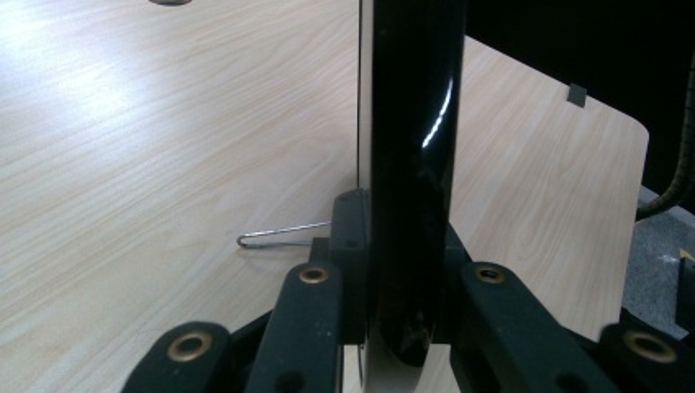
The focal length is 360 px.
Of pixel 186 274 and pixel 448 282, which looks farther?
pixel 186 274

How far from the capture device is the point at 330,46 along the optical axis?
387mm

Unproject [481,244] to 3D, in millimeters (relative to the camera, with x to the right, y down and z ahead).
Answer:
(96, 34, 255)

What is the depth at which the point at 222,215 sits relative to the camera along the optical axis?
0.756 feet

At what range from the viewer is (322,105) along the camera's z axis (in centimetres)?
32.1

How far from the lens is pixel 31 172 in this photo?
0.223 meters

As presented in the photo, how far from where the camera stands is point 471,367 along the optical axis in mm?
70

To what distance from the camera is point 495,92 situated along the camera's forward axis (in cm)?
39.3

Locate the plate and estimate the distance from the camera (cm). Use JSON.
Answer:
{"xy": [415, 148], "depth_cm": 5.8}

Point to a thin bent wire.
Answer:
(268, 233)

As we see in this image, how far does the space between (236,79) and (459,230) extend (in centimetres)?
23.3

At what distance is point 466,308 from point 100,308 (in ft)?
0.628

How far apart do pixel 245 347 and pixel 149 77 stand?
1.005 ft

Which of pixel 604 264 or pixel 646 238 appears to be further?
pixel 646 238

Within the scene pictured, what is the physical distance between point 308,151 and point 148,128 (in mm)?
121

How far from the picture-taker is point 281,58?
35.6cm

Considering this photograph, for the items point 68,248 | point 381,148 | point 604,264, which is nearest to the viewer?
point 381,148

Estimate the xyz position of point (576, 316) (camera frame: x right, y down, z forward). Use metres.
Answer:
(0.150, 0.079, 0.232)

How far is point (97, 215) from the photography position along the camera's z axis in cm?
21.4
